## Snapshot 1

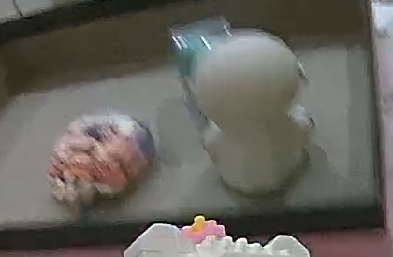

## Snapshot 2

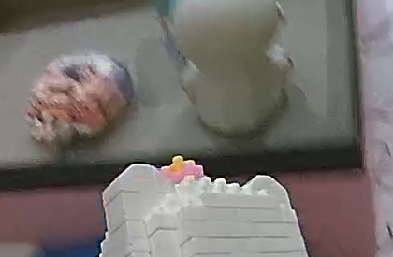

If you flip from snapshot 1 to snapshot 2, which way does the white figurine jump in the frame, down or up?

up

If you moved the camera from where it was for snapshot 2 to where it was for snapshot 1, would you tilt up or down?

up

